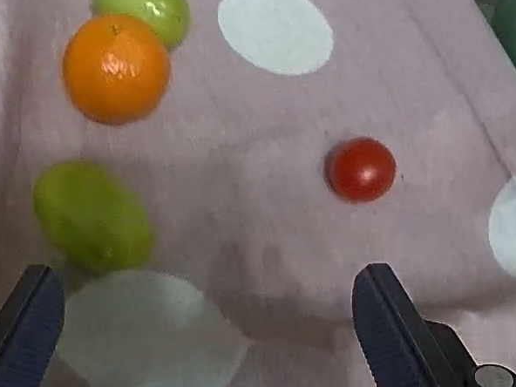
1. With pixel x increasing to the right, is the green fruit @ (x=94, y=219)'s x-coordinate minus the image centre's x positive or negative?
negative
2. Reading the image from its left edge, does the green fruit @ (x=94, y=219) come later than the red tomato @ (x=360, y=167)?
no
3. From the middle of the image, which direction, left or right, should a sideways sweep go so that it reaches the border having never met the orange @ (x=113, y=57)?
right
4. If a cover slid in from the right edge of the image, would the orange @ (x=113, y=57) be hidden before or after the red tomato @ (x=360, y=167)?
after
5. If this picture were rotated 90 degrees clockwise, which of the orange @ (x=113, y=57) or the green fruit @ (x=94, y=219) would be further left?
the green fruit
